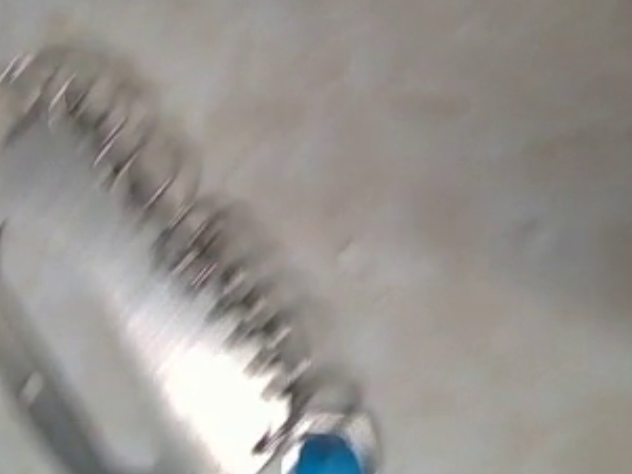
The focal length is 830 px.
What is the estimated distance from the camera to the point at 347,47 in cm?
23.8

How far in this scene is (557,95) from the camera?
8.14 inches

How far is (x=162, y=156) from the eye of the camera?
10.41 inches

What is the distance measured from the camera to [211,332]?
248mm

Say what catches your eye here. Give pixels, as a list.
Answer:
- keyring (106, 303)

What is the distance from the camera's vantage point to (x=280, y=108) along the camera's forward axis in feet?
0.806

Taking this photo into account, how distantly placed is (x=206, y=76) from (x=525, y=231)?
114 millimetres

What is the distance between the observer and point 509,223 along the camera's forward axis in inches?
8.24

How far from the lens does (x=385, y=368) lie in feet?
0.725

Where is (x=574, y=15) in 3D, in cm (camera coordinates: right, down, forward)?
(6.7, -5.7, 20.7)

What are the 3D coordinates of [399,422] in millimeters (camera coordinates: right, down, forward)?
(22, 48, 217)

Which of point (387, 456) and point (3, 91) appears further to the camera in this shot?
point (3, 91)

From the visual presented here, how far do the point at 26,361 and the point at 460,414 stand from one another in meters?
0.149

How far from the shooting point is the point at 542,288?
204 millimetres

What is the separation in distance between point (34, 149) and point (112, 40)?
4.8 centimetres

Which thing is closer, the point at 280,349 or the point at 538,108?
the point at 538,108

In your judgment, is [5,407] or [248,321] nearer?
[248,321]

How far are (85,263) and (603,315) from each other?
16.4cm
